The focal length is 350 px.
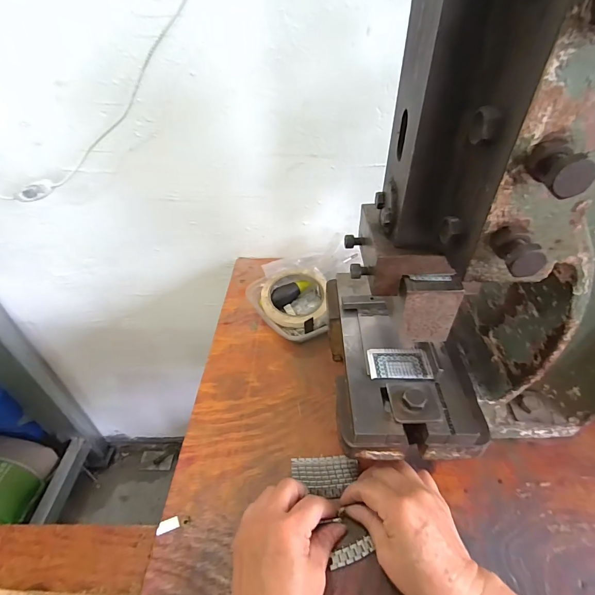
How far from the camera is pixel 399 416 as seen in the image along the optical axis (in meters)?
0.30

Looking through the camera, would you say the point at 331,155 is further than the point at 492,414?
Yes

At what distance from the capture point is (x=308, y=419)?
400mm

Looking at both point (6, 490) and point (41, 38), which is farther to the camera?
point (6, 490)

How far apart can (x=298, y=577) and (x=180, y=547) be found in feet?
0.40

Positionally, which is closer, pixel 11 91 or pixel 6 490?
pixel 11 91

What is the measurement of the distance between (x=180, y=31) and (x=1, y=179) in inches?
15.14

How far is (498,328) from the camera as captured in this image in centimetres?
35.2

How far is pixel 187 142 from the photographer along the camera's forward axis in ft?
1.74

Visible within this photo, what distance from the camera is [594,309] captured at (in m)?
0.34

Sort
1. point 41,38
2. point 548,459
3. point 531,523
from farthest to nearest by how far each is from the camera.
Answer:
point 41,38 > point 548,459 > point 531,523

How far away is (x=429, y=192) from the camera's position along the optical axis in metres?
0.23

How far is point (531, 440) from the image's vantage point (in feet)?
1.25

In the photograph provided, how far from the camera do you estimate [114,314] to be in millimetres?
774

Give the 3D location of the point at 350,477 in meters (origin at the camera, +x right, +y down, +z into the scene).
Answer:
(0.053, 0.178, 0.346)

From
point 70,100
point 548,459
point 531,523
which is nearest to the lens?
point 531,523

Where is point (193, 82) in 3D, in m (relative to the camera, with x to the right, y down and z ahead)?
(-0.141, -0.291, 0.472)

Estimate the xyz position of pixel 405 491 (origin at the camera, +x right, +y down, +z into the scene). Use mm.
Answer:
(89, 160, 288)

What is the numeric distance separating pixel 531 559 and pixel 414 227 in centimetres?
30.9

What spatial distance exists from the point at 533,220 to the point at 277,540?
27.7 cm

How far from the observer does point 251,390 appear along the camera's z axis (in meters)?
0.44

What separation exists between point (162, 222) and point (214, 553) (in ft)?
1.65

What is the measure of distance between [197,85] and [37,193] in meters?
0.27
